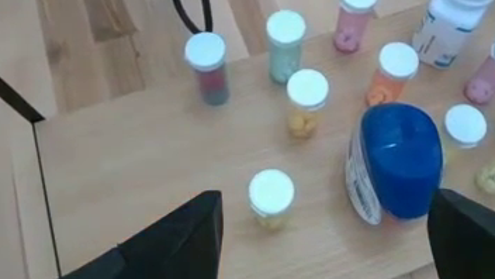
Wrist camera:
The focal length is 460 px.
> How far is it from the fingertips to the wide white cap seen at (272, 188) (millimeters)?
approx. 159 mm
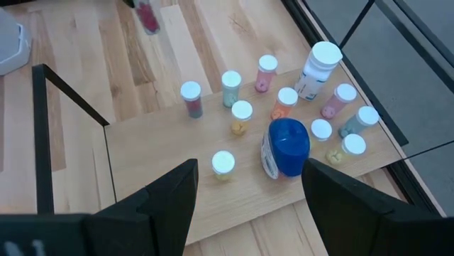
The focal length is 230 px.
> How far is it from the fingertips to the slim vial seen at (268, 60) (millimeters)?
approx. 249 mm
